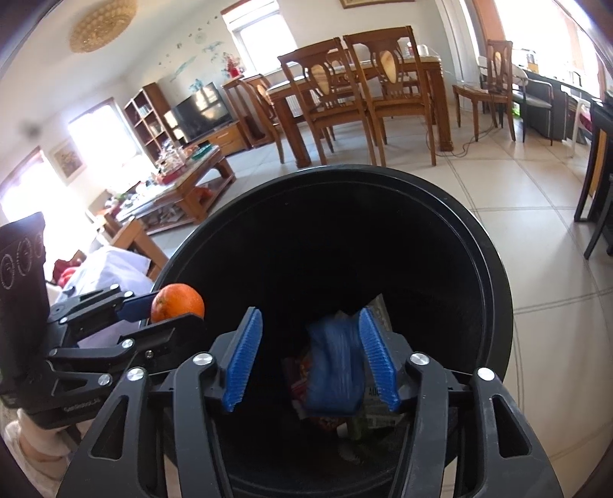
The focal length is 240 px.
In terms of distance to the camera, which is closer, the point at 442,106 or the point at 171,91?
the point at 442,106

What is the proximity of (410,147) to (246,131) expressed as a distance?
231.0cm

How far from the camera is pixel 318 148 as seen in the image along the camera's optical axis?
5.497ft

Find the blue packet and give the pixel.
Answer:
(335,368)

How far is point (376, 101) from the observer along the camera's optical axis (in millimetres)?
1340

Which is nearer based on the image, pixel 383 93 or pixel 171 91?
pixel 383 93

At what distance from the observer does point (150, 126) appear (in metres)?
3.114

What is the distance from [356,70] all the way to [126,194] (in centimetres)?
338.2

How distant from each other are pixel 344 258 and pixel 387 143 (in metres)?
2.046

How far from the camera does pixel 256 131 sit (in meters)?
3.109

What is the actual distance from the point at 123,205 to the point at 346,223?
3.091 metres

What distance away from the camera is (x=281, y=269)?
28.5 cm

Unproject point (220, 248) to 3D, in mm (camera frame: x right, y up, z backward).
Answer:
(-97, 10, -252)

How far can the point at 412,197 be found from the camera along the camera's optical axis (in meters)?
0.178

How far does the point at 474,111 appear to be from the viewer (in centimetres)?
138.5

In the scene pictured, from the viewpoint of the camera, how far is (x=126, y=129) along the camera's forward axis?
3043mm

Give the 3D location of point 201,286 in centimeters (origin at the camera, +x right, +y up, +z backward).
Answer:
(-11.7, -3.2, -24.1)
